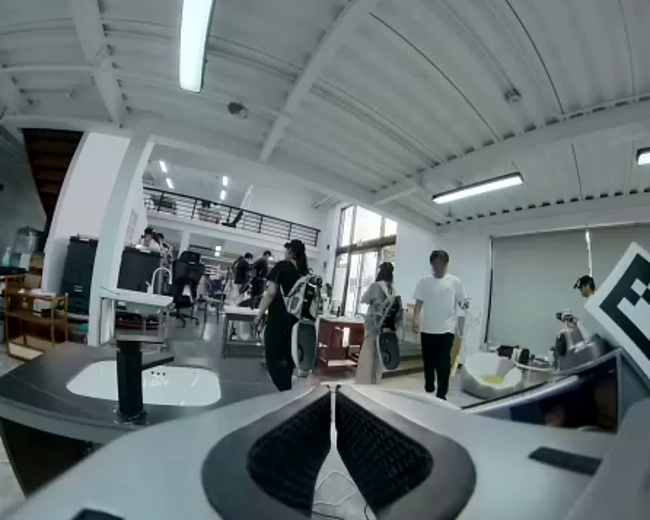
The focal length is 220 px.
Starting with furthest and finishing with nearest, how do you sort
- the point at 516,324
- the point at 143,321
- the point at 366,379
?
the point at 516,324
the point at 366,379
the point at 143,321

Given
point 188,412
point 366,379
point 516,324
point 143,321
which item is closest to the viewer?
point 188,412

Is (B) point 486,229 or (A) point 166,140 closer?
(A) point 166,140

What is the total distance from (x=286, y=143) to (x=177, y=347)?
2769mm

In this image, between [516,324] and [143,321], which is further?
[516,324]

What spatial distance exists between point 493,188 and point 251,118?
110.70 inches

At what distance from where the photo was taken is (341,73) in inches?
59.71

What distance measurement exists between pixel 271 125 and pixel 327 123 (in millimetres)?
633

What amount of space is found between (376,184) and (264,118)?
1.834 m

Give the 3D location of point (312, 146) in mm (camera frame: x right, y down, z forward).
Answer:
(-153, -1396, 2559)

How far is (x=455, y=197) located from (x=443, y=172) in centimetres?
36.3

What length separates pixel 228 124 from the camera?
88.92 inches

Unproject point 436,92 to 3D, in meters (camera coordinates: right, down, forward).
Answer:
(0.917, -1.422, 1.499)

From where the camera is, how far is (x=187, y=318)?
3129mm

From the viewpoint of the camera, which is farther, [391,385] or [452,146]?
[391,385]

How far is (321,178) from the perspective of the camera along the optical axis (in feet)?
9.947

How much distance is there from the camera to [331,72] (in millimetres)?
1520

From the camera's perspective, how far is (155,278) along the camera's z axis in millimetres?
2364

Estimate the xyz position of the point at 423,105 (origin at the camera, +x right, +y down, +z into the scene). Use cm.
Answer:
(86.8, -140.2, 167.6)

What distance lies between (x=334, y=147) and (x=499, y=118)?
1.789m

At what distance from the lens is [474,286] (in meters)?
3.528

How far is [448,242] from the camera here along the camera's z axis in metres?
4.090

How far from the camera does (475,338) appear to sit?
3293 mm
